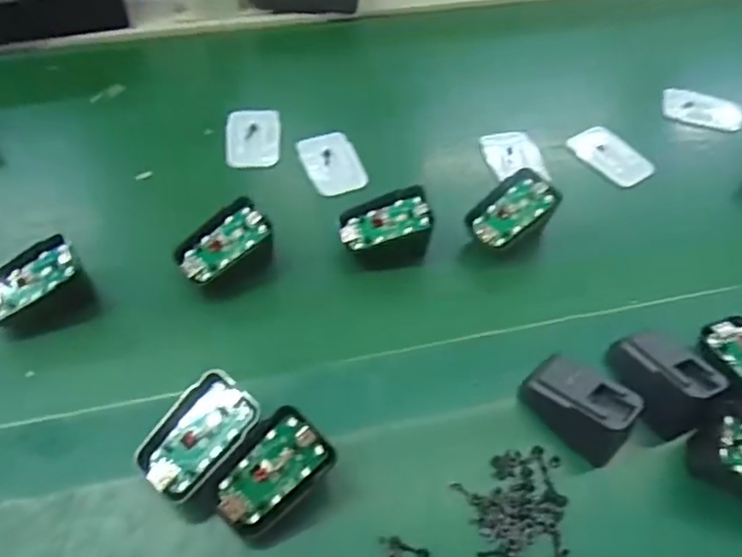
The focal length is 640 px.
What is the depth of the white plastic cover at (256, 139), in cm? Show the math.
Opposite edges: (253, 110), (253, 168)
Actual size ≈ 5.1 cm
Size in the image = 168 - 110 = 58 px
Distance from the camera = focal length * actual size / size in the image = 640 * 5.1 / 58 = 56.3 cm
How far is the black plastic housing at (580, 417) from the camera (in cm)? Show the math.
Opposite edges: (536, 367), (626, 439)
Actual size ≈ 7.1 cm
Size in the image = sqrt((626 - 536)^2 + (439 - 367)^2) = 115 px
Distance from the camera = focal length * actual size / size in the image = 640 * 7.1 / 115 = 39.5 cm
